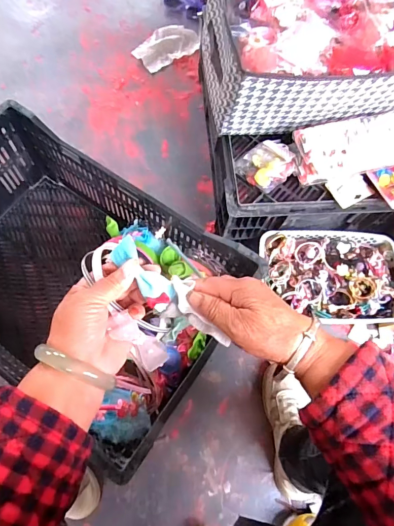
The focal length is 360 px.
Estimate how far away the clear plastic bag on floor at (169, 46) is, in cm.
108.5
